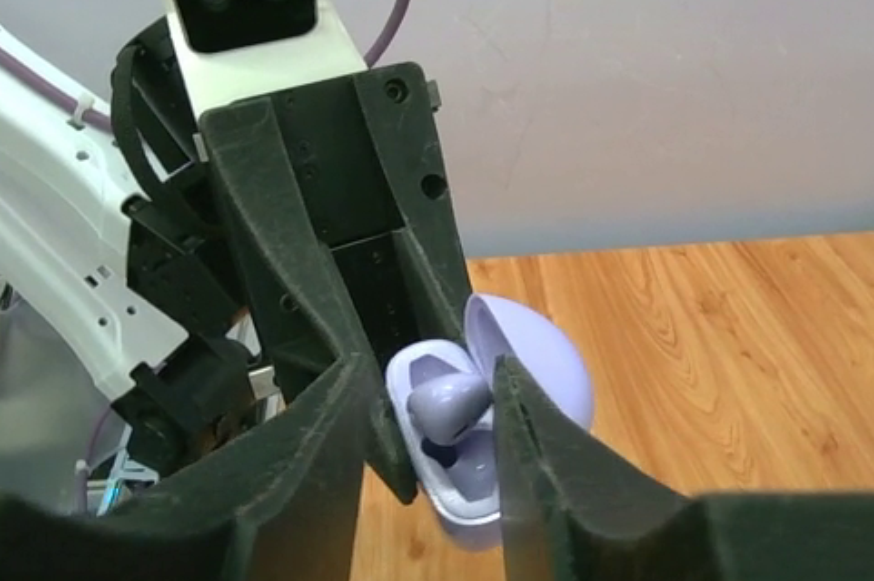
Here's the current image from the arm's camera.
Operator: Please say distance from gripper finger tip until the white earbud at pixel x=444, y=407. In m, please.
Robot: About 0.008 m from the white earbud at pixel x=444, y=407.
